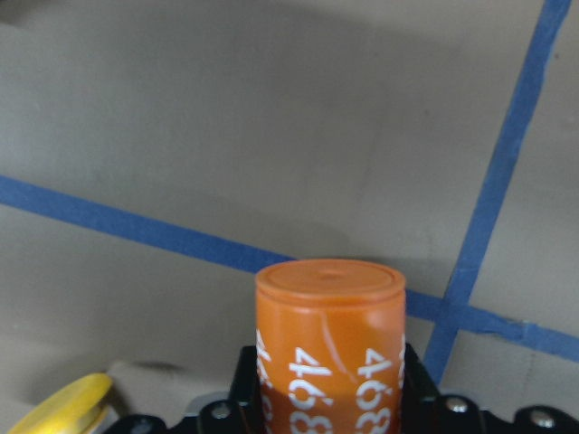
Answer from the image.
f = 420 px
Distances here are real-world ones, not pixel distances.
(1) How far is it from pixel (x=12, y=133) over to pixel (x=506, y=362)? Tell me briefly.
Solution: The 3D distance between pixel (x=12, y=133) and pixel (x=506, y=362) comes to 220 millimeters.
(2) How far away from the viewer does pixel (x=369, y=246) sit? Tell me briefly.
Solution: Pixel (x=369, y=246) has a depth from the camera of 171 millimeters.
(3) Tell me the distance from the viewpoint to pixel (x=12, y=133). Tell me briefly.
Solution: The distance between the lens and pixel (x=12, y=133) is 160 millimeters.
